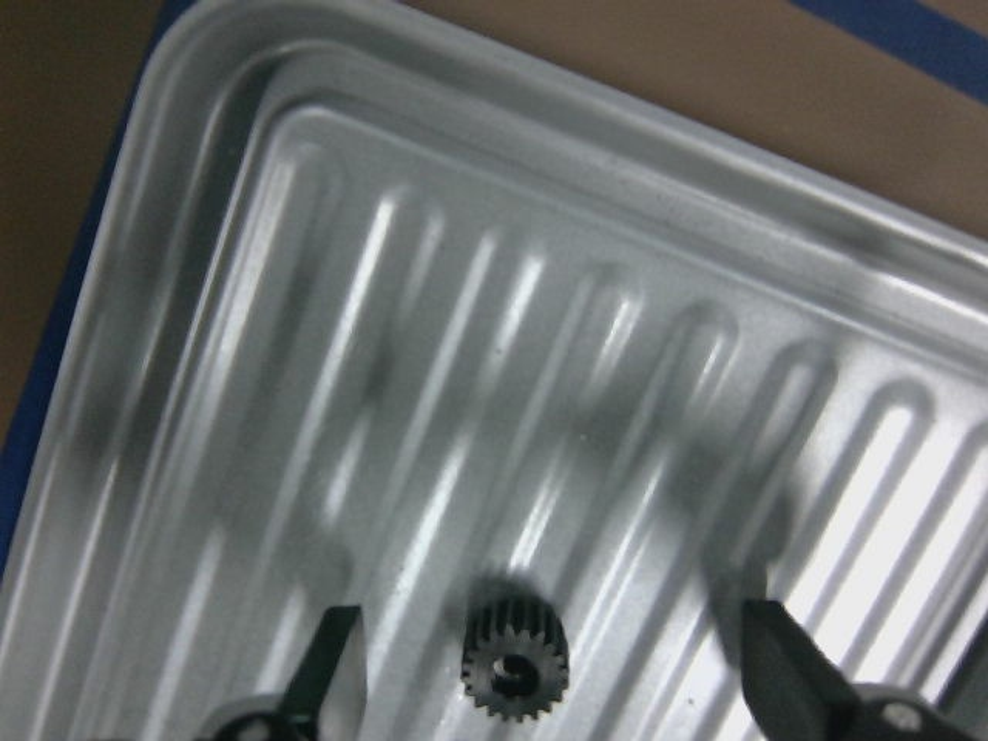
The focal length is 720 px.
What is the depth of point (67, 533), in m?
0.152
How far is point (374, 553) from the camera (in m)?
0.148
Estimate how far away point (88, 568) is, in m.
0.152
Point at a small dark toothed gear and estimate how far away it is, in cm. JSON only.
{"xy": [516, 652], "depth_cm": 13.6}
